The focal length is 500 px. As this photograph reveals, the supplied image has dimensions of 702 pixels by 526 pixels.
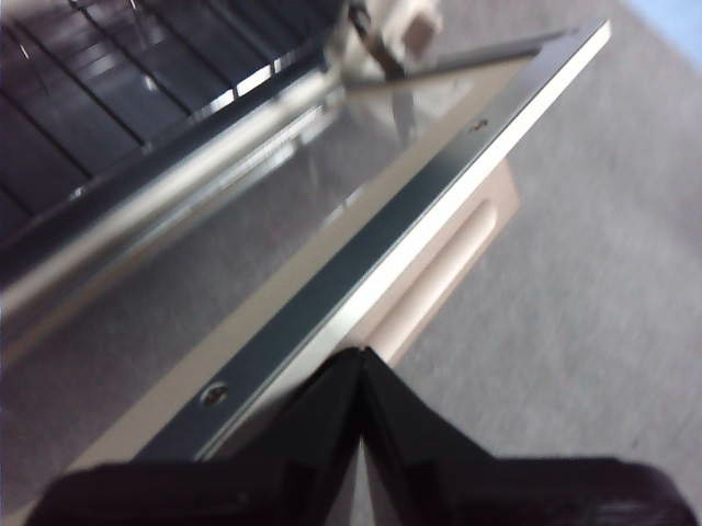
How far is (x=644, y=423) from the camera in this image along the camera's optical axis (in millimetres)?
348

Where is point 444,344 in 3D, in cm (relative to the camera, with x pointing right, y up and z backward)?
(5.5, -5.2, -31.9)

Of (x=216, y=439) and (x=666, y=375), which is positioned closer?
(x=216, y=439)

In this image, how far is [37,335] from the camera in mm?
246

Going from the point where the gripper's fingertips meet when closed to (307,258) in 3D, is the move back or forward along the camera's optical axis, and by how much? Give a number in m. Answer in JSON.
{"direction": "forward", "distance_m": 0.020}

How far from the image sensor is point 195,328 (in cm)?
27.1

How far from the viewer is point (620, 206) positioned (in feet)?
1.352

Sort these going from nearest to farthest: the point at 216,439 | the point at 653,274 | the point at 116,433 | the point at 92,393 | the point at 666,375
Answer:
the point at 216,439, the point at 116,433, the point at 92,393, the point at 666,375, the point at 653,274

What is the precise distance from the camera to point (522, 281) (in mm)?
355

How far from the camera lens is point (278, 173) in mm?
319

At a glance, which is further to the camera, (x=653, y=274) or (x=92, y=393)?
(x=653, y=274)

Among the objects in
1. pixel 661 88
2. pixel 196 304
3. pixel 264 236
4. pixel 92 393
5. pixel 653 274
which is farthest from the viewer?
pixel 661 88

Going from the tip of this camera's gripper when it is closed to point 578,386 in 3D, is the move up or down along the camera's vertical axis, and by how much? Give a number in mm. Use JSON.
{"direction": "down", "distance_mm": 54}

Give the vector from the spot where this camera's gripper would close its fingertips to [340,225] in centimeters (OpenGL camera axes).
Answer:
(-0.7, 4.1, -2.8)

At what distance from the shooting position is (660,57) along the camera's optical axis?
504 mm

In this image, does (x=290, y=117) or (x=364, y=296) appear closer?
(x=364, y=296)

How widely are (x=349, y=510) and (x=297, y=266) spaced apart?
64 millimetres

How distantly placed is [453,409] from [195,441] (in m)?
0.233

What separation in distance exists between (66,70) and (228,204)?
0.110 metres

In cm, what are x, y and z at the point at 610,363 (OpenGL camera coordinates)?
(17.8, -7.1, -35.6)

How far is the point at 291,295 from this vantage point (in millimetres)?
128

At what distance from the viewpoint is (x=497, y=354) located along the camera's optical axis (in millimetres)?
329

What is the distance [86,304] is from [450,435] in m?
0.232

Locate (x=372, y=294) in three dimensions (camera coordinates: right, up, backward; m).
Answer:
(0.003, -0.007, -0.122)

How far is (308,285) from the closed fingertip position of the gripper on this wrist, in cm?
2.8

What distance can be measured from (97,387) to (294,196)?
0.503 ft

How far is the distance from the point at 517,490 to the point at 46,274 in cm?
25.2
